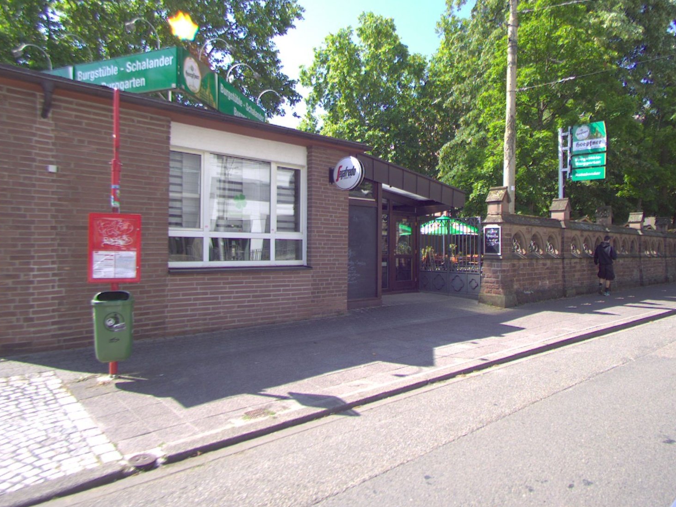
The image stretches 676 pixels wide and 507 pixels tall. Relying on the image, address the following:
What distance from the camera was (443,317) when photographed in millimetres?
9308

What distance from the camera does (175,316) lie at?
7119 millimetres

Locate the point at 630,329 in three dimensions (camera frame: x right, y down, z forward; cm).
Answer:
(569, 142, 887)

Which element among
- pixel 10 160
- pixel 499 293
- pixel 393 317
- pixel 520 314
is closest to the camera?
pixel 10 160

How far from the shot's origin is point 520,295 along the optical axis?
38.4 feet

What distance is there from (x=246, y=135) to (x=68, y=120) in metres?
2.80

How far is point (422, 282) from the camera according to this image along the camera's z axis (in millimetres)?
13152

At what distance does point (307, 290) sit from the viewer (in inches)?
345

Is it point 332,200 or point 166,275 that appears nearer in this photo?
point 166,275

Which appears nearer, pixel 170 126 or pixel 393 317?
pixel 170 126

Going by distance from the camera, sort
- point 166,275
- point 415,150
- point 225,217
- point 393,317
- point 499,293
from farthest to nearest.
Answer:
1. point 415,150
2. point 499,293
3. point 393,317
4. point 225,217
5. point 166,275

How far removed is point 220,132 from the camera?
778 centimetres

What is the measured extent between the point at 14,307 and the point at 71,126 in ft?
7.81

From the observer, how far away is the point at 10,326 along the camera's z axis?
5809mm

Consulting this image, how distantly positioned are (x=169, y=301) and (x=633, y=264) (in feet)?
55.5

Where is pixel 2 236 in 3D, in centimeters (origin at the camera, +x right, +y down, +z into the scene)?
(-414, -21, 573)

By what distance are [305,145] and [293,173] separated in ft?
4.54

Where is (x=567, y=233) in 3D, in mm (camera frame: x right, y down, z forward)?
(6855, -575, 13625)

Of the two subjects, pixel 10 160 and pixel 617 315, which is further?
pixel 617 315

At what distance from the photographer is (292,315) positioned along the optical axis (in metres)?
8.54

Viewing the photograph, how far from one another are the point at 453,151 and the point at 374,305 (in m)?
16.1

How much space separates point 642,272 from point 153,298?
18385 mm

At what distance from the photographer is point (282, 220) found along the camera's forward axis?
896cm
